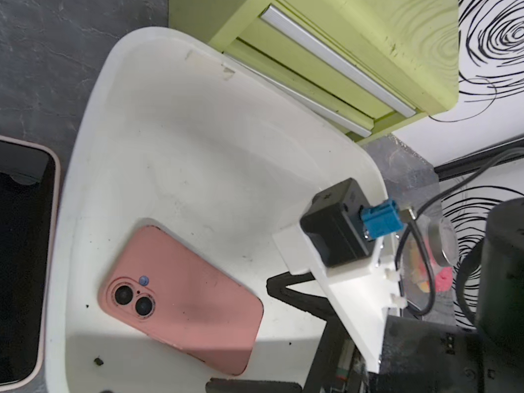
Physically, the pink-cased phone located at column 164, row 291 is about 14.7 centimetres in length.
